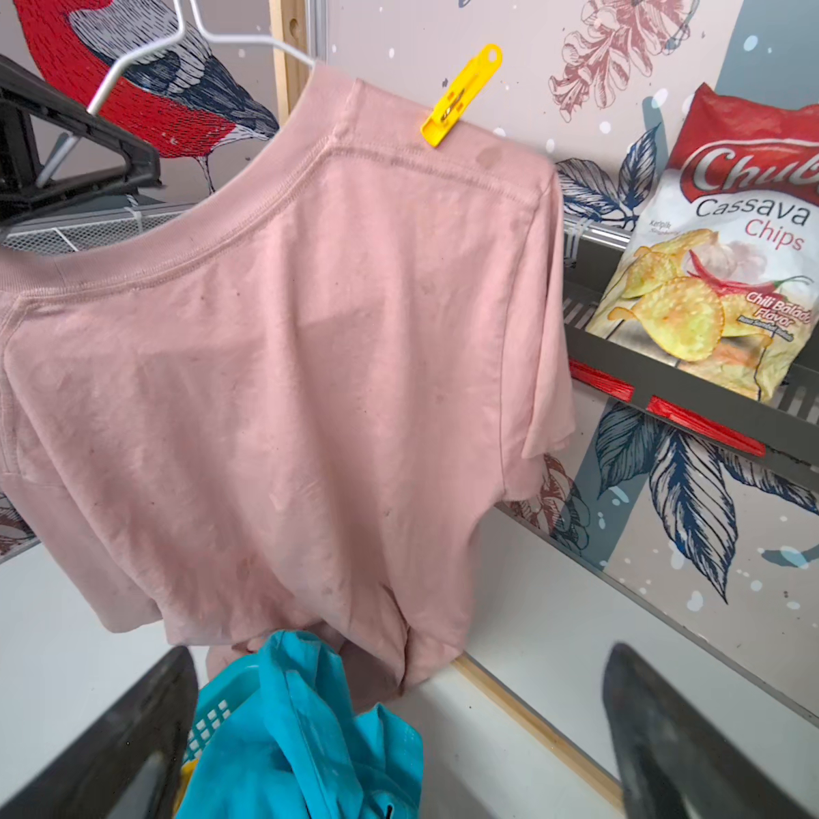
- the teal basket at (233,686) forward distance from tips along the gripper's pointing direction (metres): 0.20
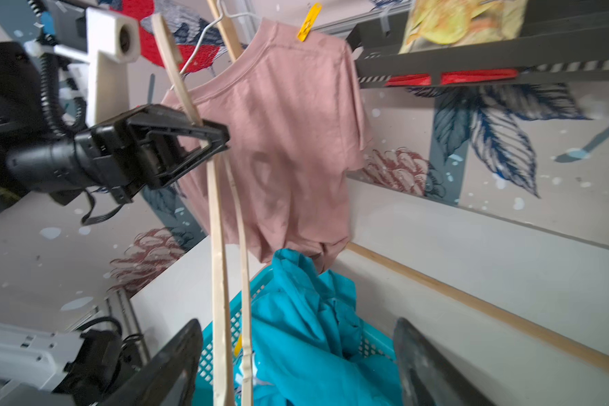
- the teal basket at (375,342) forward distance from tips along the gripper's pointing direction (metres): 0.15
